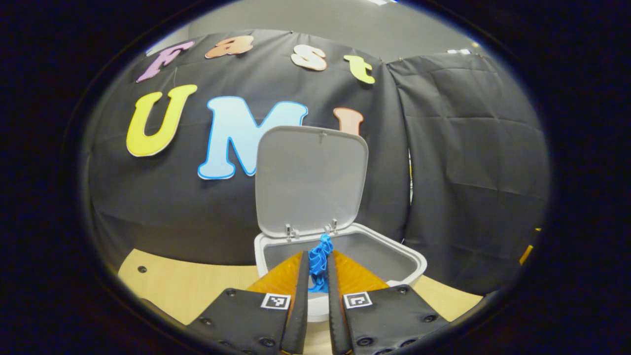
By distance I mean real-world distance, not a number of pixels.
Between the spot at pixel column 221, row 191 and the spot at pixel column 424, row 240, the distance is 102.5 centimetres.
The distance between the lens and the spot at pixel column 273, row 191 is 26.1 centimetres.
Looking through the camera, the spot at pixel column 214, row 91 is about 44.6 centimetres away.
The estimated distance from the spot at pixel column 273, row 191 to the spot at pixel column 342, row 116 is 63.7 centimetres.
The estimated distance from the spot at pixel column 432, row 124 to the spot at pixel column 214, row 91 is 120.5 centimetres.
The range from the camera to the spot at pixel column 342, row 116 is 71.6 centimetres.
Looking at the spot at pixel column 424, row 240 and the spot at pixel column 221, row 191, the camera sits closer to the spot at pixel column 221, row 191.
